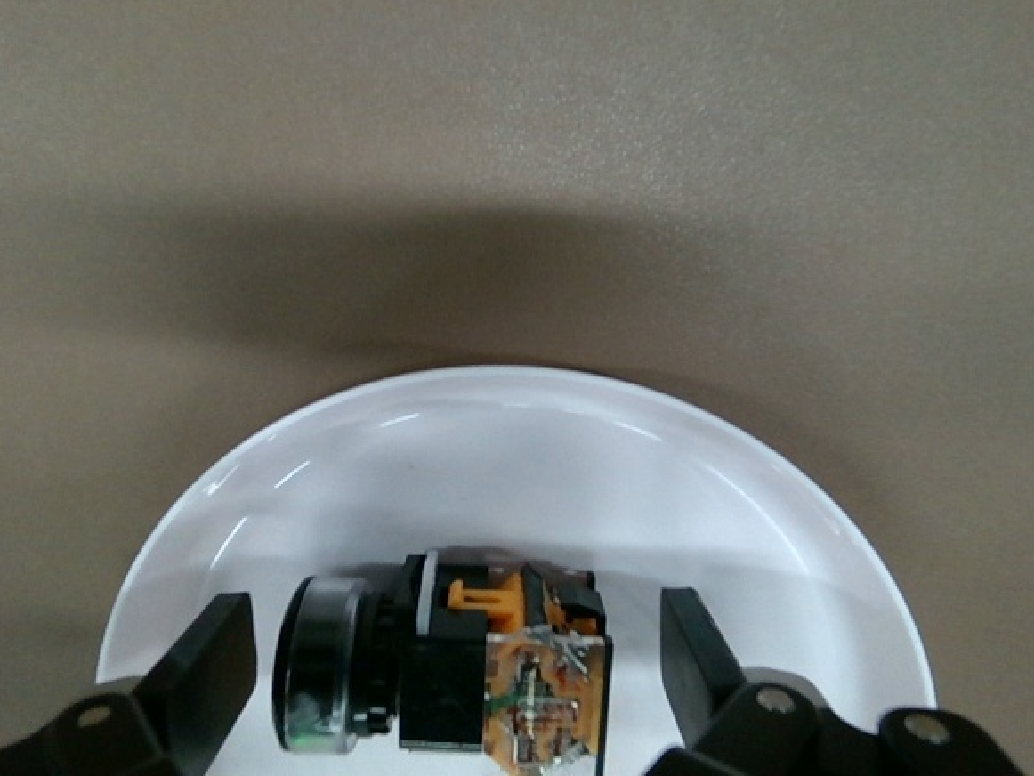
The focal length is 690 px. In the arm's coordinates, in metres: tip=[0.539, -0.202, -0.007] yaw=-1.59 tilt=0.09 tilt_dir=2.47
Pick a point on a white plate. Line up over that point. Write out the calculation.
White plate: pixel (566, 468)
Where the gripper would land: (456, 602)
Gap right in the picture ≈ 0.026 m
Gap up in the picture ≈ 0.036 m
Picture right, in the arm's axes = (cos(yaw), sin(yaw)) = (cos(-1.59), sin(-1.59)) = (-0.019, -1.000)
Picture up, in the arm's axes = (-sin(yaw), cos(yaw)) = (1.000, -0.019)
Move = gap right × picture right + gap up × picture up = 0.026 × (-0.019, -1.000) + 0.036 × (1.000, -0.019) = (0.036, -0.027) m
New position = tip + move = (0.539, -0.202) + (0.036, -0.027) = (0.575, -0.229) m
Distance to move = √(0.036² + (-0.027)²) = 0.045 m
Lined up already (within 0.02 m)? 0.045 ≥ 0.02, so no
